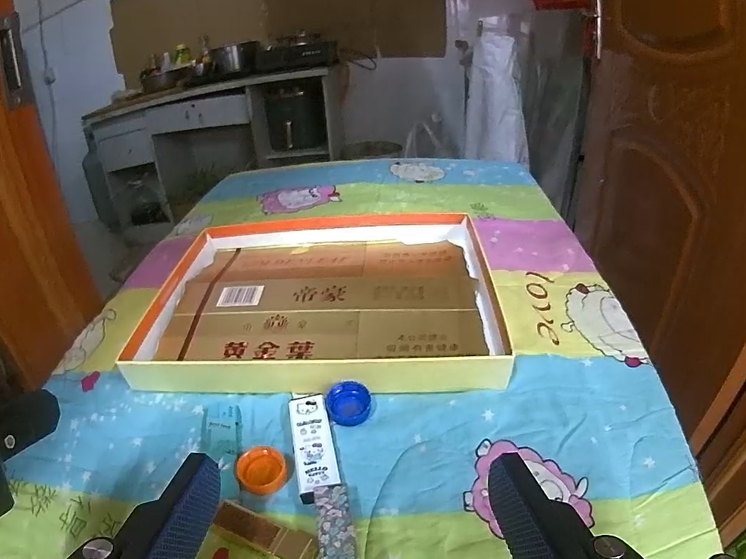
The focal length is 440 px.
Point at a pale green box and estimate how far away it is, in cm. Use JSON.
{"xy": [222, 425], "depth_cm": 28.7}
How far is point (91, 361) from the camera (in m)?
0.361
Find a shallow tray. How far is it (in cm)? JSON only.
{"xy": [309, 379], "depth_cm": 30.3}
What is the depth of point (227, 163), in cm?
200.7
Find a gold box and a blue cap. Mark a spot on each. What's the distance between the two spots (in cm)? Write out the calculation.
Gold box: at (266, 535), depth ≈ 21.5 cm
Blue cap: at (349, 402), depth ≈ 29.6 cm
Gap in the image plane ≈ 7.6 cm
Depth gap = 29.6 - 21.5 = 8.1 cm
Total distance = √(gap in the image plane² + depth gap²) = √(7.6² + 8.1²) = 11.1 cm
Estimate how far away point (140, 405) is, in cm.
31.5
